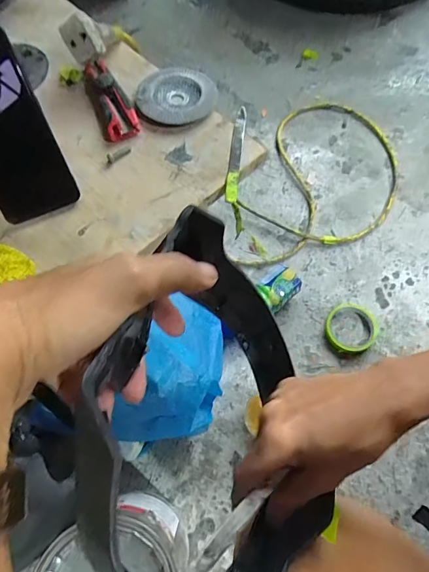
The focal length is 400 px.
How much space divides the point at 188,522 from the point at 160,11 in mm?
1302

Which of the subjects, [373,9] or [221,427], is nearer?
[221,427]

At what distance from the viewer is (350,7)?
113.9 centimetres

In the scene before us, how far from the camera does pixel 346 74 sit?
1014 millimetres

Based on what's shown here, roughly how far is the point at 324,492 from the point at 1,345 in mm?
243

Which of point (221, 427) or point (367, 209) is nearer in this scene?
point (221, 427)

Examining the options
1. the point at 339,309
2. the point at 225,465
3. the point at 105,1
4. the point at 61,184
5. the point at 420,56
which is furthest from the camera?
the point at 105,1

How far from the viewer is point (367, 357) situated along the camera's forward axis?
0.718m

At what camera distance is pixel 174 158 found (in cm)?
44.8

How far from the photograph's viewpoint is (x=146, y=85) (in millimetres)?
481

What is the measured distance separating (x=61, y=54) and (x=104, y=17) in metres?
0.825

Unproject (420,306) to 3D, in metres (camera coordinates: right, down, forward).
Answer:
(0.387, 0.039, 0.752)

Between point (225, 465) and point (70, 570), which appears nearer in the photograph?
point (70, 570)

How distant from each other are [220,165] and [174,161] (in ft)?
0.168

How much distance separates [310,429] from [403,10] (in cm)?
121.0

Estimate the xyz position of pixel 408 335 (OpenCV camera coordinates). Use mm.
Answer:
(355, 90, 733)

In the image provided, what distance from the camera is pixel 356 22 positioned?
1109 millimetres

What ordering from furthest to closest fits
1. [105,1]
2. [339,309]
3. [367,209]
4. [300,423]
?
[105,1]
[367,209]
[339,309]
[300,423]

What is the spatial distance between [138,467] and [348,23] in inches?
48.60

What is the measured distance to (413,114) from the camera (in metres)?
0.939

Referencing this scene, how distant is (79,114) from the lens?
1.565 feet

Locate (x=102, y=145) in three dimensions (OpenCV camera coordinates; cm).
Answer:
(-12.6, -15.9, 45.3)

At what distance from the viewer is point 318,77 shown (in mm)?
1027
